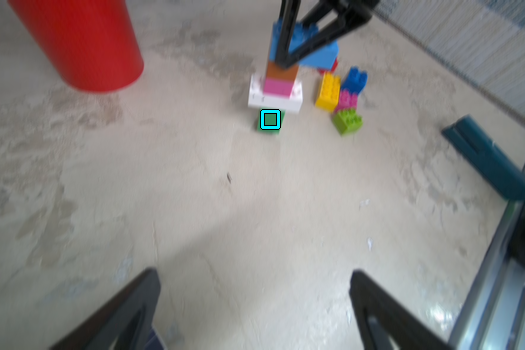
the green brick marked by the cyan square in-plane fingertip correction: right: 16 millimetres / up: 22 millimetres
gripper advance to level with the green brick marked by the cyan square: 201 millimetres
